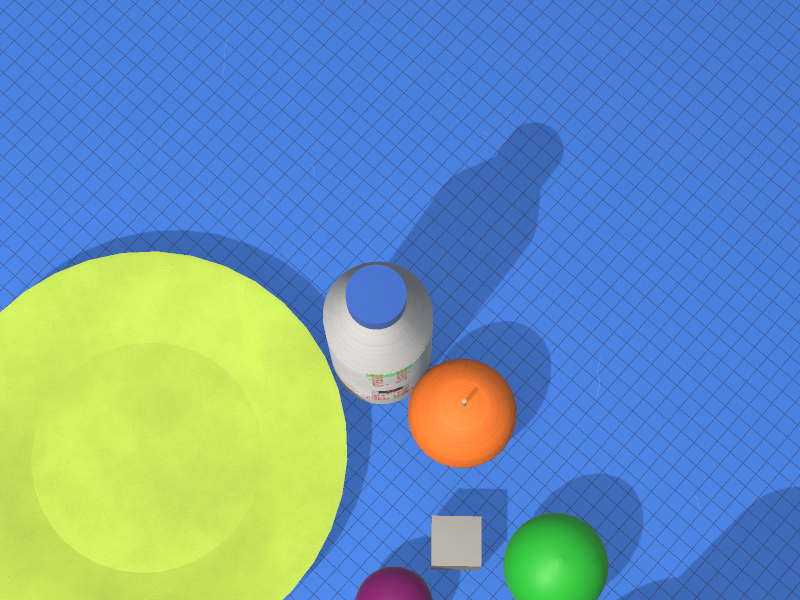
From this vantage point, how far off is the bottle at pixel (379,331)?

85.2cm

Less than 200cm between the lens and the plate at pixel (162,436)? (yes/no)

Yes

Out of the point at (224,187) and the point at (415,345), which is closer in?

The point at (415,345)

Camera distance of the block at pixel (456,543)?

93.0cm

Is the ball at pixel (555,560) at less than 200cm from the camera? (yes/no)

Yes

